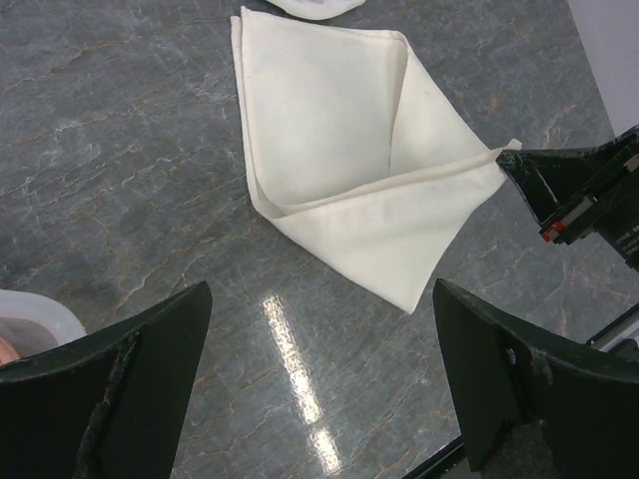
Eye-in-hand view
Before I do anything, I need to know how wide the napkin at <366, 169> is. Measure in millimeters. Tell me briefly.
Answer: roughly 285 mm
